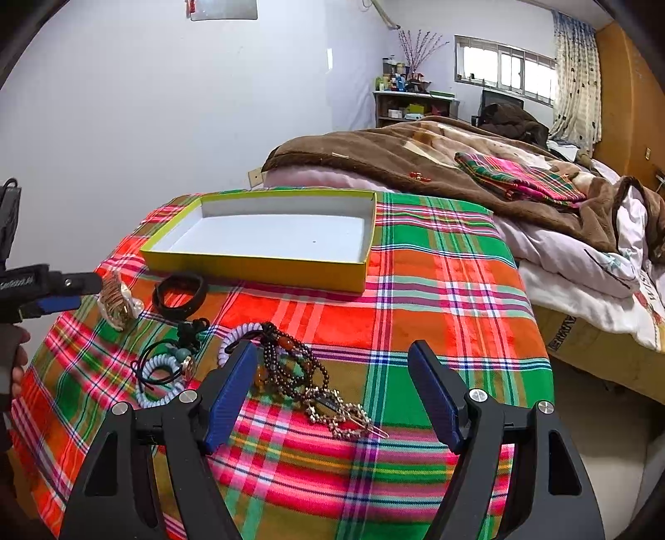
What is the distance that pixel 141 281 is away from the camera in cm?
26.1

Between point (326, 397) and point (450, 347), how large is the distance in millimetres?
97

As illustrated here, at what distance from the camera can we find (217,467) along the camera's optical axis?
4.55 inches

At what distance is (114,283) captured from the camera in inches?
7.76

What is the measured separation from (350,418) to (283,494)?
6.5cm

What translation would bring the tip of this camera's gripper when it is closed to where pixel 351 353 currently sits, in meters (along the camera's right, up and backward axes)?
(0.014, -0.017, -0.049)

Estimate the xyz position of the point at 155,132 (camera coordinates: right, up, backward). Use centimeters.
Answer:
(-68.4, 57.3, -70.4)

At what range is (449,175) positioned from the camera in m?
0.54

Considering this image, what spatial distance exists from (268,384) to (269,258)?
107mm

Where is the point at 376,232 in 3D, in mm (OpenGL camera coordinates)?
(55, 55, -297)

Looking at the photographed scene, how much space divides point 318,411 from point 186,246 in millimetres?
280

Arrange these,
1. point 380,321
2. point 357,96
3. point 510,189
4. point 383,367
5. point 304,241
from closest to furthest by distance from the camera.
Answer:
point 383,367 → point 380,321 → point 304,241 → point 510,189 → point 357,96

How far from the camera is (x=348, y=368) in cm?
17.1

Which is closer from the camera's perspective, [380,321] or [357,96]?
[380,321]

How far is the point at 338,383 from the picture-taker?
0.534 feet

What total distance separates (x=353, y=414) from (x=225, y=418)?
0.317 feet

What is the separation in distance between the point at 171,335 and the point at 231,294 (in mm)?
72

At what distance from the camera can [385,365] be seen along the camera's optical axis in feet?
0.55

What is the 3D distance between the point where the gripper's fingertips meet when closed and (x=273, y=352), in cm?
5.6

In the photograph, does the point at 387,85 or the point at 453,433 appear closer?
the point at 453,433

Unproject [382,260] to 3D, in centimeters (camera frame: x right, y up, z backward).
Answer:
(5.4, 1.9, -25.8)

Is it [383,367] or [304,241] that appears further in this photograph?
[304,241]

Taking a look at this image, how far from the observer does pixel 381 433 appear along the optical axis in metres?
0.13

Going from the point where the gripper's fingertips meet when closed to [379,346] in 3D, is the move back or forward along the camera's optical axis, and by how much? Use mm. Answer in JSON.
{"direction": "forward", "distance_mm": 51}

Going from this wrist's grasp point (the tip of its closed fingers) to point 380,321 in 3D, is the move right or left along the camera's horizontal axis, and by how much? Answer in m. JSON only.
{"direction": "right", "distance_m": 0.039}

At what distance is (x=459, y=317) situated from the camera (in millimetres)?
193

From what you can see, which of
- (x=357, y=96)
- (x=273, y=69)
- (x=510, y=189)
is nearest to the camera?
(x=510, y=189)
